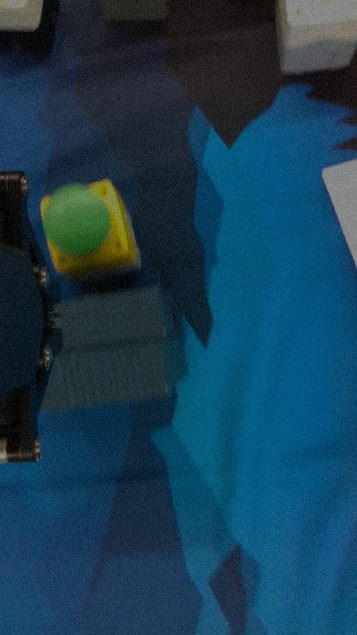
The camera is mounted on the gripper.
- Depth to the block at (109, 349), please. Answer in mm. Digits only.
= 315
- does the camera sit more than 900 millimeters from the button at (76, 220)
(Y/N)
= N.
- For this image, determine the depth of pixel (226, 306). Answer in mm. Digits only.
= 452
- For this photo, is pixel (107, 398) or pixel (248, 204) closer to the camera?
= pixel (107, 398)
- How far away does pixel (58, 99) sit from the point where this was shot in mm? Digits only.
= 502
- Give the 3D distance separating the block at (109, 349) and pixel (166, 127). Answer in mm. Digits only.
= 284
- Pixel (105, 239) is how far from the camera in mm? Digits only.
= 407
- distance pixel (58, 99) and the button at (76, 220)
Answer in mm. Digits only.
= 202
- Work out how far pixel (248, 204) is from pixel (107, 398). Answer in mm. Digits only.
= 257
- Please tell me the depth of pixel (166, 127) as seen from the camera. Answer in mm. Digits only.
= 481
